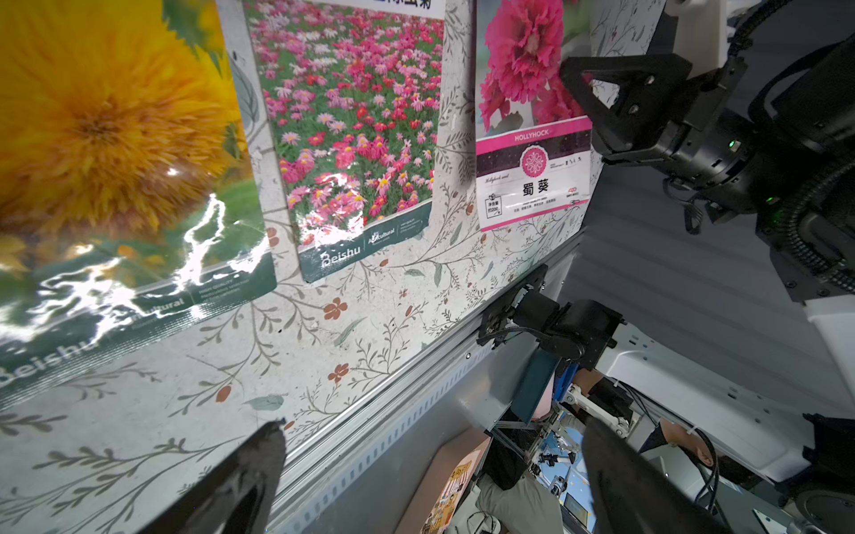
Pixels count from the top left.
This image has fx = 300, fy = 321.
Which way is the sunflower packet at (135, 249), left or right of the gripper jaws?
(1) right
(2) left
(2) left

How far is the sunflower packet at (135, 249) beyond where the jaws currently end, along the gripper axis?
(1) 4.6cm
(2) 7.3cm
(1) 4.6cm

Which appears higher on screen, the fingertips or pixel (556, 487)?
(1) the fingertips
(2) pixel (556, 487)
(1) the fingertips

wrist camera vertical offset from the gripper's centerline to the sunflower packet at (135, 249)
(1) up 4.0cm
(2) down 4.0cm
(1) up 4.0cm

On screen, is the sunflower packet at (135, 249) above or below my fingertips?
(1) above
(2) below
(1) above

